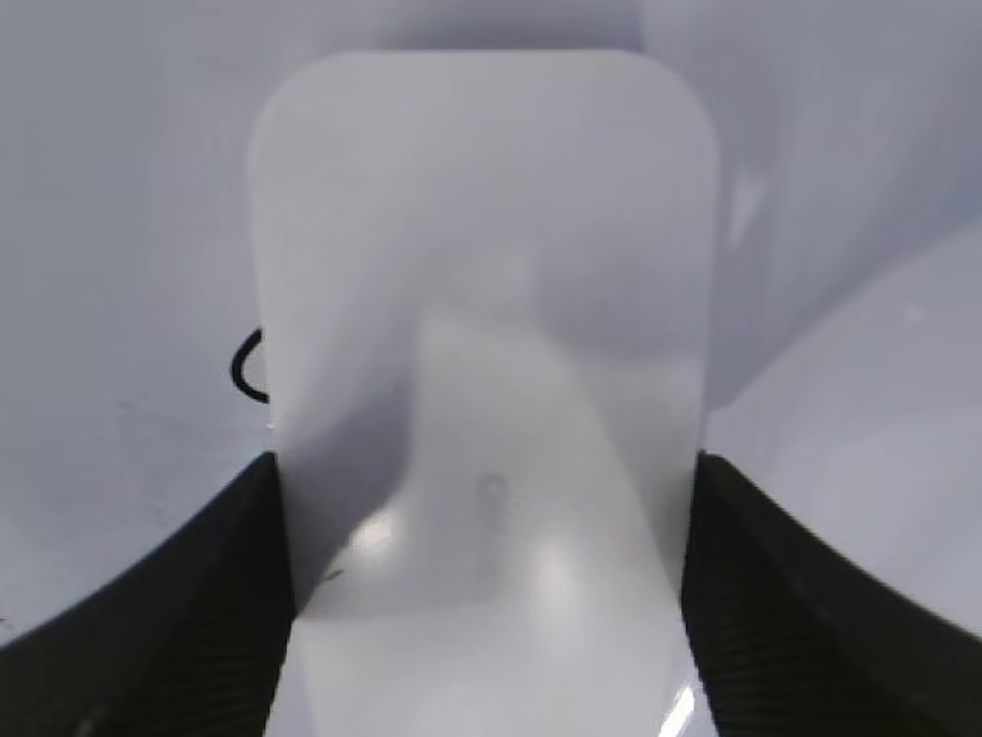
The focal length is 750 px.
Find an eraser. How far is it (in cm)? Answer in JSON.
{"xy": [482, 309], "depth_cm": 10.5}
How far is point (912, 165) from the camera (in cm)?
13.5
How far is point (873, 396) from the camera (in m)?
0.15
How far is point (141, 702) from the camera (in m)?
0.07
